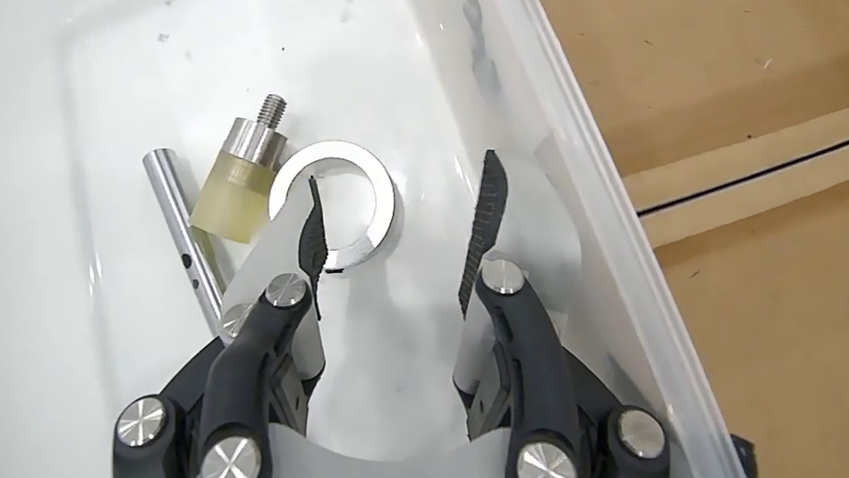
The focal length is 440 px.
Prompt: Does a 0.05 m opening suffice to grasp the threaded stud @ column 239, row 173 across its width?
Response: Yep.

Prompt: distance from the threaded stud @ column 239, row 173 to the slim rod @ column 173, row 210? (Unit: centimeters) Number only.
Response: 4.0

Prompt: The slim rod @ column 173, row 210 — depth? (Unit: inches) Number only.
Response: 7.2

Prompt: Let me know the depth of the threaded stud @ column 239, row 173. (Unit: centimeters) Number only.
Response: 16.7

